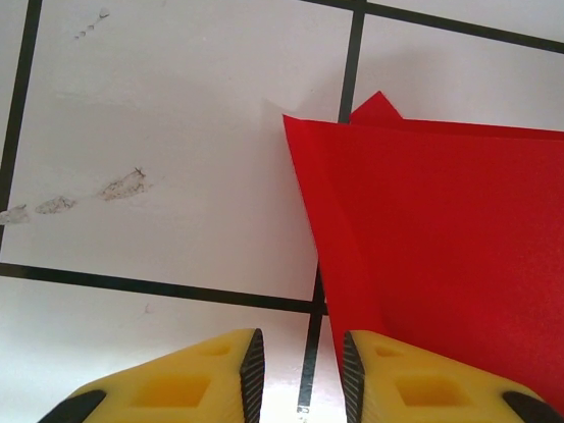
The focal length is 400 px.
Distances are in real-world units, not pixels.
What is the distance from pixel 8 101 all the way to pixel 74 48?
0.083 ft

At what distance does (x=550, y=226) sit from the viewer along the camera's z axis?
0.128 metres

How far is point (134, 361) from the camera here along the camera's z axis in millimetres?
127

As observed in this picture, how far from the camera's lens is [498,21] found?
0.134 meters

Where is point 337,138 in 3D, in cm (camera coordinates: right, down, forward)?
(1.7, -2.3, 12.7)

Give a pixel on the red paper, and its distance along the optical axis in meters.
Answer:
[463, 250], 0.125 meters

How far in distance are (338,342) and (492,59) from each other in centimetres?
10.9

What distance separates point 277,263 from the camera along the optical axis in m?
0.130

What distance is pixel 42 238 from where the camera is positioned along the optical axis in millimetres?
125

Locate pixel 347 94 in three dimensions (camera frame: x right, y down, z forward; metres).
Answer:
(0.021, -0.038, 0.130)

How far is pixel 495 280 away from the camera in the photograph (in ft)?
0.415

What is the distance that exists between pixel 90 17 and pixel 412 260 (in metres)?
0.126

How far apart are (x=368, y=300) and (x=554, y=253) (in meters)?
0.064

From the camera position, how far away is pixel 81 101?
125 millimetres

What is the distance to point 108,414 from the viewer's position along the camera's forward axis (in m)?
0.060
